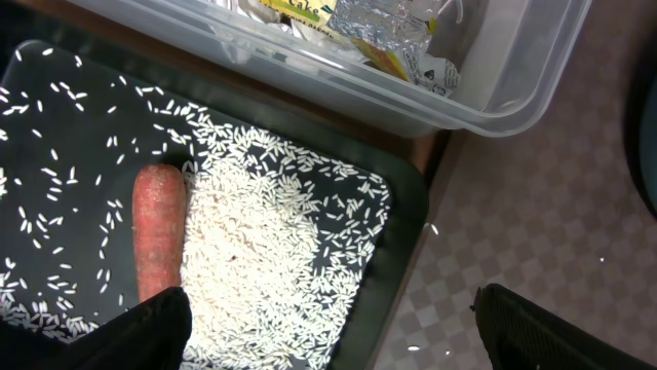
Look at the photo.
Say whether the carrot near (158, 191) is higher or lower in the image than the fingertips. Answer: Higher.
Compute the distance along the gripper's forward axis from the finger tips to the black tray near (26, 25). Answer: Around 0.147 meters.
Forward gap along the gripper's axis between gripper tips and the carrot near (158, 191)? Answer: Around 0.088 meters.
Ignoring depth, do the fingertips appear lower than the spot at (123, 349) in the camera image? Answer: No.
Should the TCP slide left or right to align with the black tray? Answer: Left.
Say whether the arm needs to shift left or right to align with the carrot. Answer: Left.
